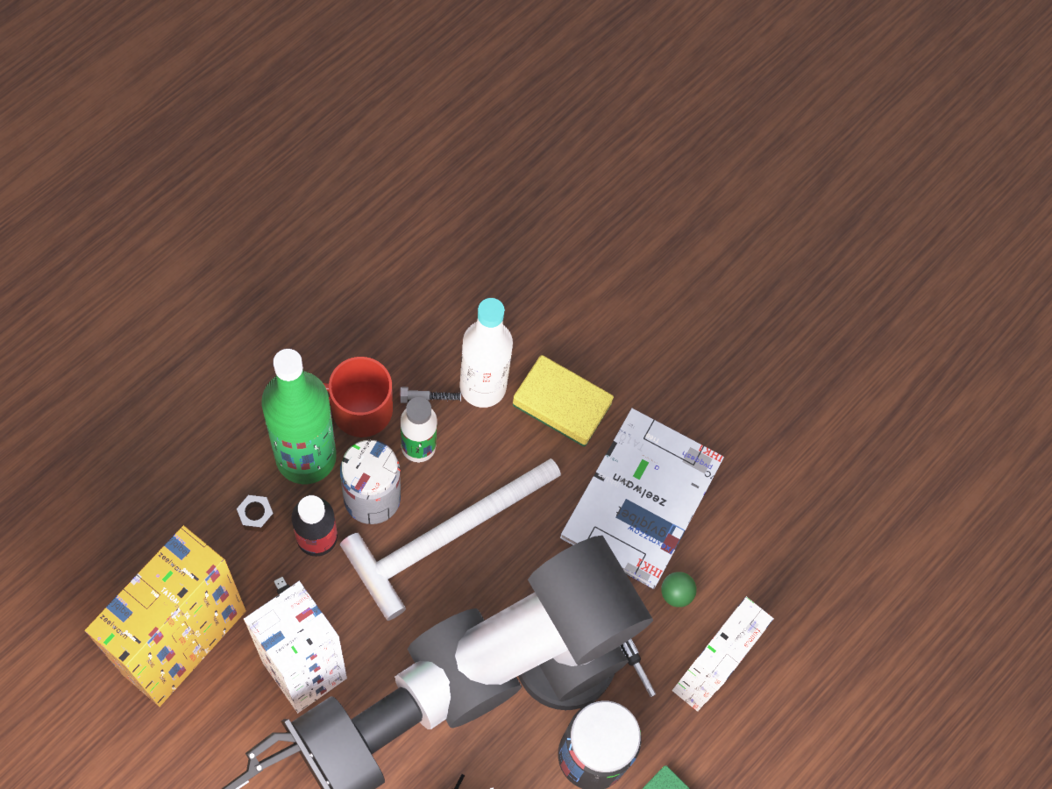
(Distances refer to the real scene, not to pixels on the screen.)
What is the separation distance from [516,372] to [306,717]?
554 millimetres

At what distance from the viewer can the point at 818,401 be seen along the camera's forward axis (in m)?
2.025

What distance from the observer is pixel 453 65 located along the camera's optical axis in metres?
2.178

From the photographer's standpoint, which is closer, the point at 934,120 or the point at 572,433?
the point at 572,433

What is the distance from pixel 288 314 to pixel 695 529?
590mm

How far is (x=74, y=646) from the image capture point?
184.6 centimetres

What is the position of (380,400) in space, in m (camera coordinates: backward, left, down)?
(-1.982, 0.184, 0.007)

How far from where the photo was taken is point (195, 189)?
2.080 m

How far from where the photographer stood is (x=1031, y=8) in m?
2.279

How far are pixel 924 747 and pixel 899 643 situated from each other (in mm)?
126

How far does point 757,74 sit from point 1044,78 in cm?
41.7

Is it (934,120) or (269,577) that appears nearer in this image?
(269,577)

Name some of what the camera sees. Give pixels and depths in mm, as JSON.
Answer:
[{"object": "jar", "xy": [599, 745], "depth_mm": 1701}]

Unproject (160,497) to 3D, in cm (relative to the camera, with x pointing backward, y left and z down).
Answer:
(-192.0, 44.9, 12.7)

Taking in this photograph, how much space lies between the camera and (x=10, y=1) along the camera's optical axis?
85.40 inches

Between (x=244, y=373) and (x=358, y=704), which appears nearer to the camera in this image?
(x=358, y=704)

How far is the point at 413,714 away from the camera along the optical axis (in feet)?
5.583

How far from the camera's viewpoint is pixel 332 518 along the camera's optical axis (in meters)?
1.838
